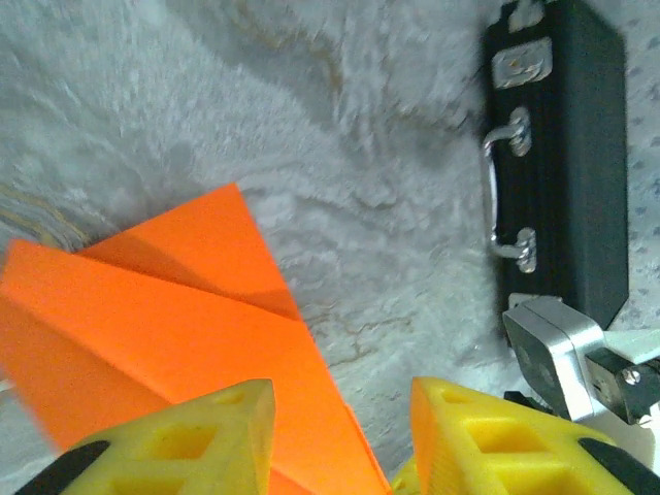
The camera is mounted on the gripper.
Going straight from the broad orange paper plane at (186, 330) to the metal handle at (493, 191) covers 27.2 cm.
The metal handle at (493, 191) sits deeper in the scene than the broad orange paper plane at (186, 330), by 17.8 cm.
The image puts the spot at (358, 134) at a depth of 23.5 cm.
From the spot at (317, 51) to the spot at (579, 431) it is 20.4 cm.
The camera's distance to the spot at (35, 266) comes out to 12.8 cm.
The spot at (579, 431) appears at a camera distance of 6.5 cm.
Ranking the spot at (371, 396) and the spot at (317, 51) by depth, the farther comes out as the spot at (371, 396).
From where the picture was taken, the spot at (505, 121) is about 32.1 cm away.
